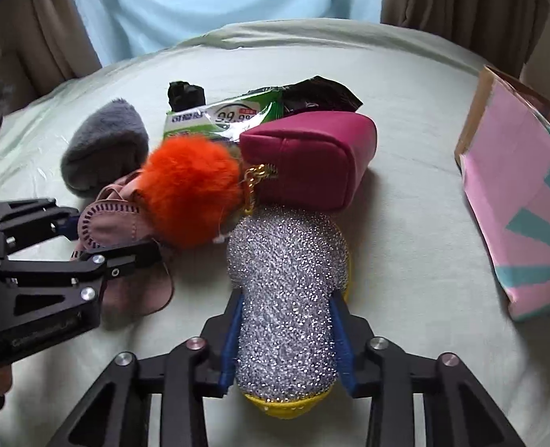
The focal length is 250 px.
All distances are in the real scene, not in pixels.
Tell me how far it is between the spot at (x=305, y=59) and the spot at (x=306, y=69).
1.7 inches

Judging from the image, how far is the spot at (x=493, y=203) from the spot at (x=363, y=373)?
5.4 inches

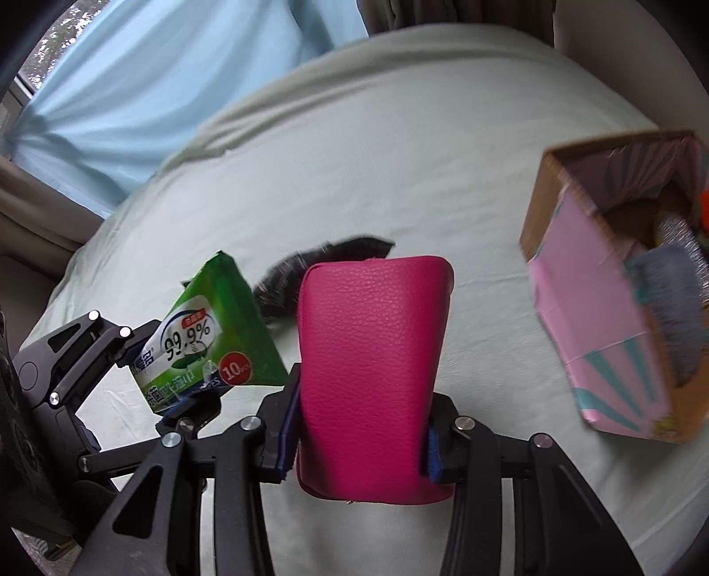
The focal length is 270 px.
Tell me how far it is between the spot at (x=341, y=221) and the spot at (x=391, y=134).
4.8 inches

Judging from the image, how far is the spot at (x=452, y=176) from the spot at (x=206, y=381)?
9.3 inches

